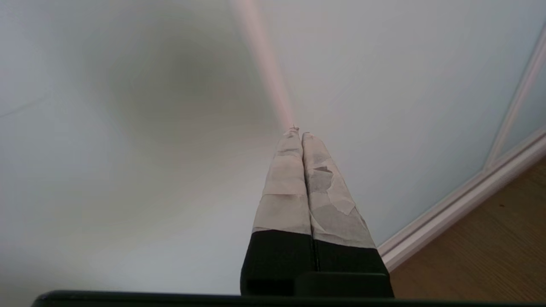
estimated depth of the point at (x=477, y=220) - 88.1 centimeters
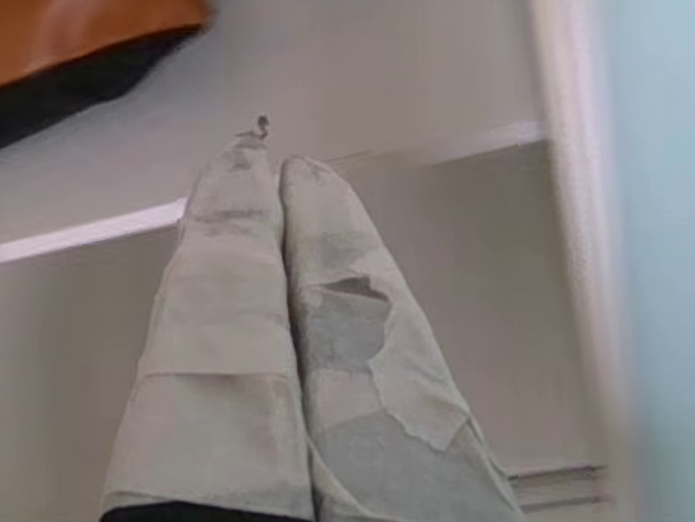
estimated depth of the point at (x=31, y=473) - 104.1 centimeters
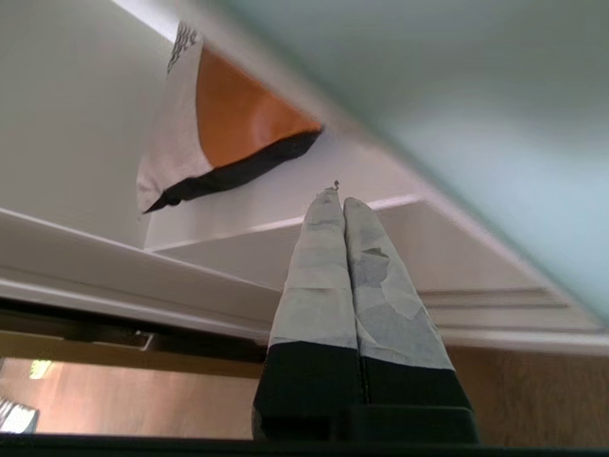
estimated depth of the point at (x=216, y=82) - 51.8 centimeters
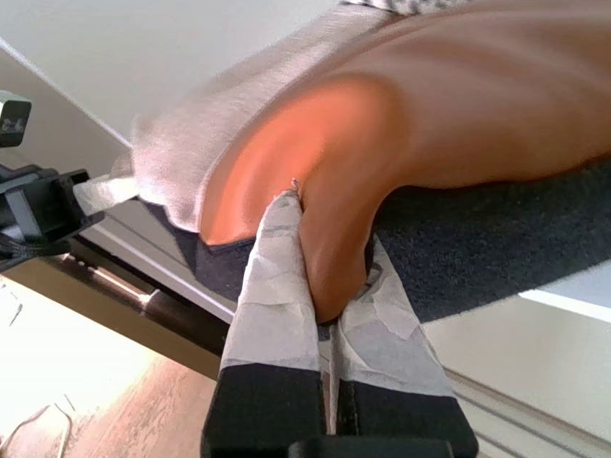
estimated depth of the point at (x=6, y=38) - 44.8 centimeters
